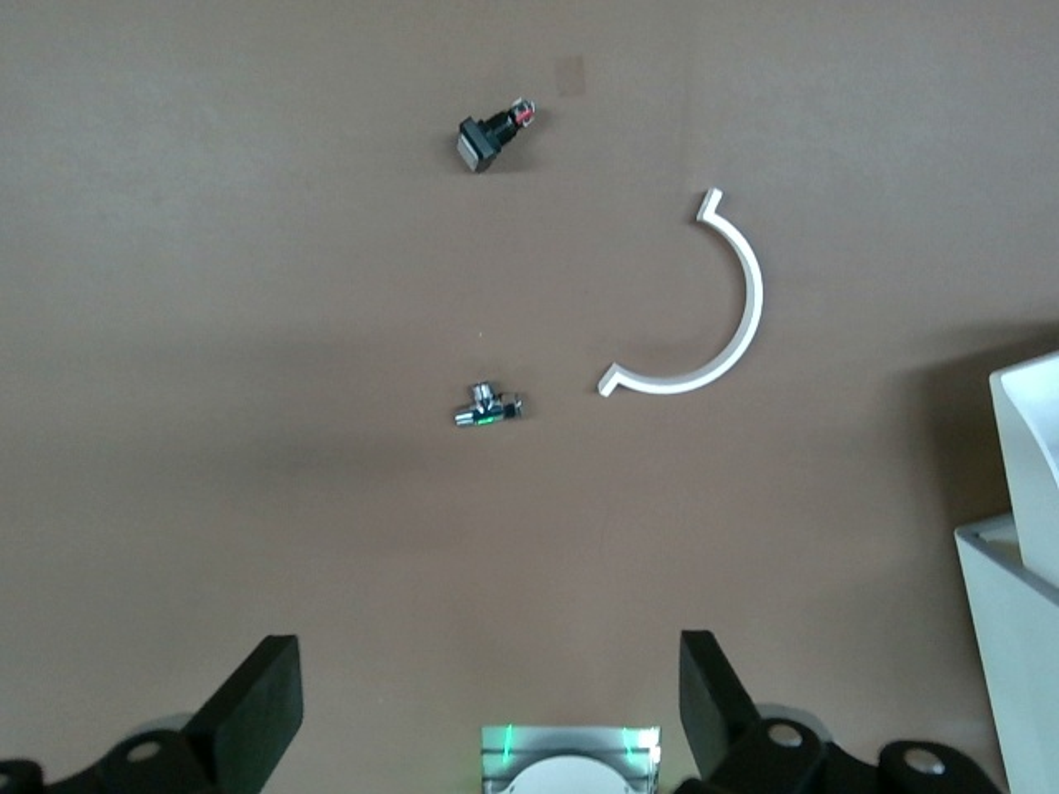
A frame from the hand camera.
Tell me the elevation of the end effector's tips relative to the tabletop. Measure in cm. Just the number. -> 42.3
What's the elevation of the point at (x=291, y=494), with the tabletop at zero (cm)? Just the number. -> 0.0
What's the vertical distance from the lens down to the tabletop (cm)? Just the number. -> 56.3
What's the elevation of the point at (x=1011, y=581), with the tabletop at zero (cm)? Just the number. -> 8.6
